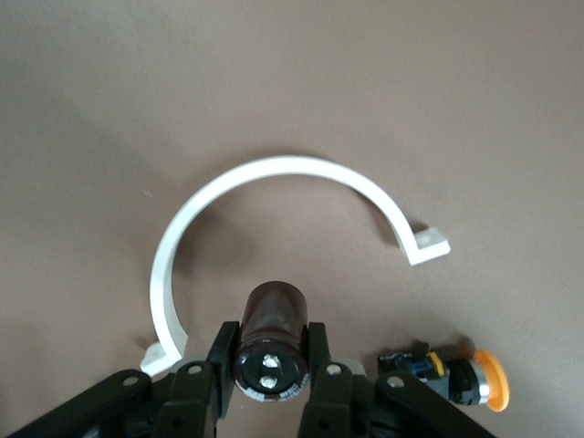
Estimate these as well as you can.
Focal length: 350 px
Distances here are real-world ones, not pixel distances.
The direct distance between the spot at (502, 130) and the spot at (532, 200) works out to 51mm.
Along the optical axis, the spot at (532, 200) is offset behind the capacitor seen at (275, 315) by 71mm.
Of the two, the spot at (401, 56) and the spot at (191, 354), the farther is the spot at (191, 354).
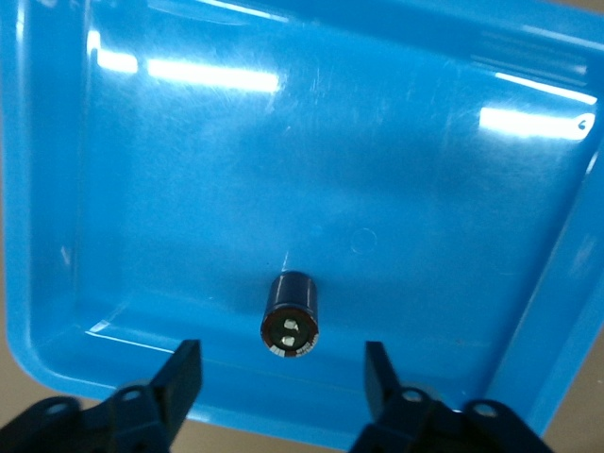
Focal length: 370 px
The direct distance between the blue tray seen at (56, 189) and the capacitor seen at (290, 315) works out to 148mm.
